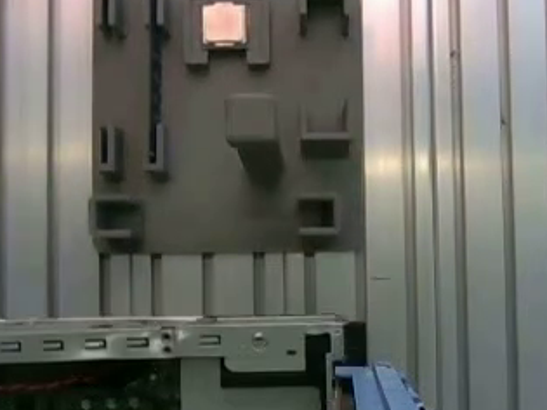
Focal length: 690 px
In this image, the depth of the point at x=105, y=171 is roughly 528 mm.
The camera is separated from the point at x=122, y=400 by 516 mm.
Along the camera's viewing axis, the point at x=94, y=42 is 566 mm out.
Relative to the camera, the point at x=528, y=79 sits at a depth of 549 mm.
Measured point to point, the point at x=122, y=400 and the point at x=263, y=28 are 303 mm apart.
